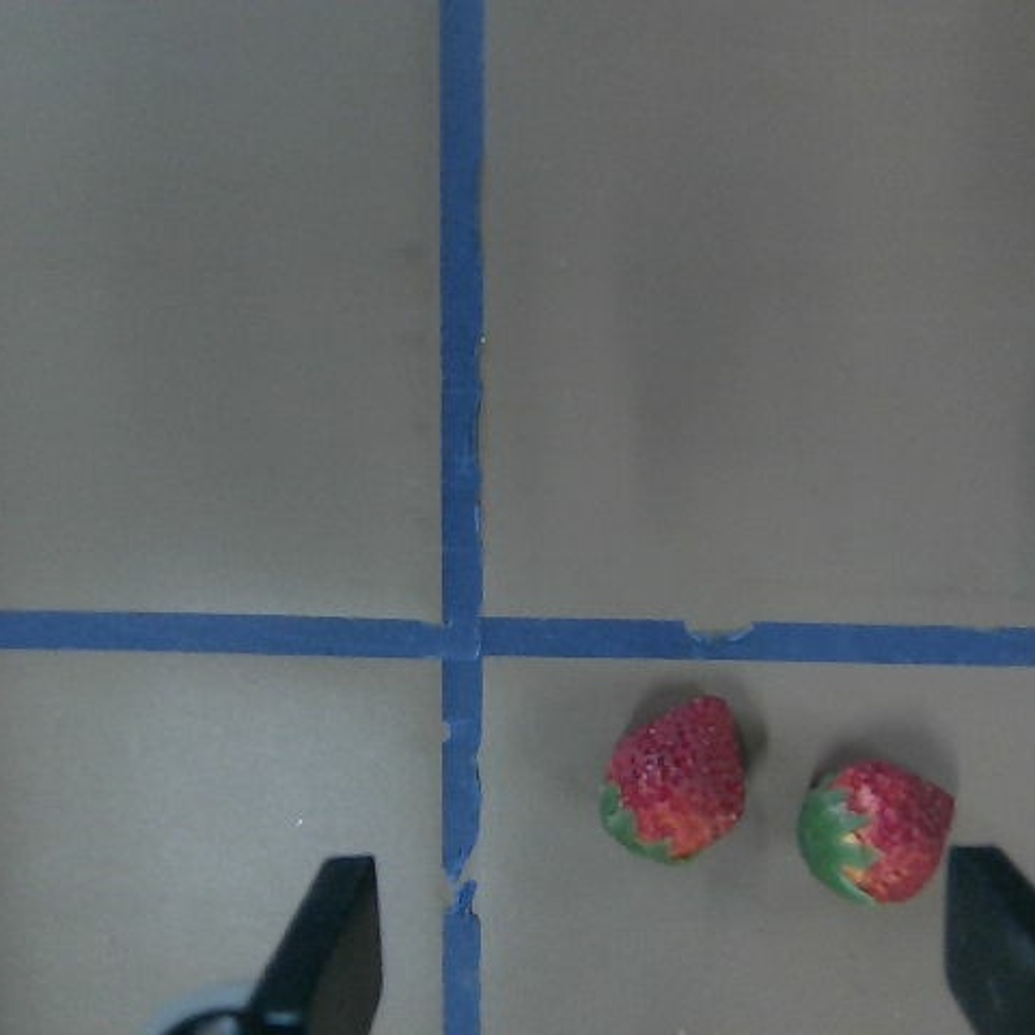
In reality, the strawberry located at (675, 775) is 1.4 in wide.
